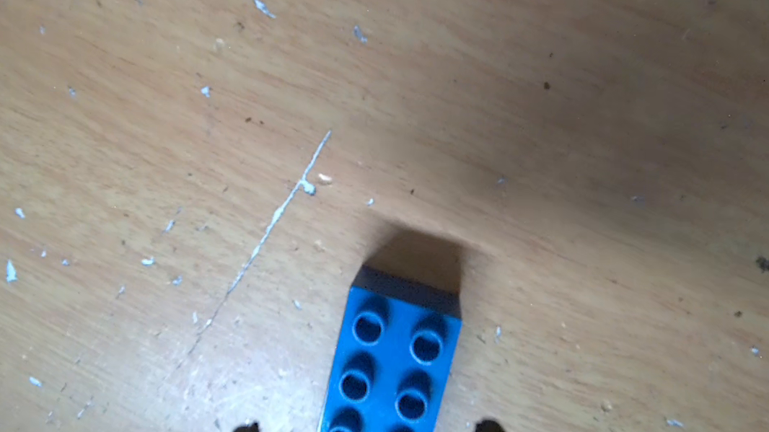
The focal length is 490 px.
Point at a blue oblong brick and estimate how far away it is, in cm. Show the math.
Location: (392, 344)
Endpoints: (327, 388), (438, 416)
Span in pixels = √((438 − 327)² + (416 − 388)²) = 114 px
True span ≈ 3.0 cm
Distance = focal length × true span ÷ span in pixels = 490 × 3.0 ÷ 114 = 12.9 cm
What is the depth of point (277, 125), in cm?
14.9
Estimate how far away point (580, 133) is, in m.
0.136
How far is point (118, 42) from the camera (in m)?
0.155
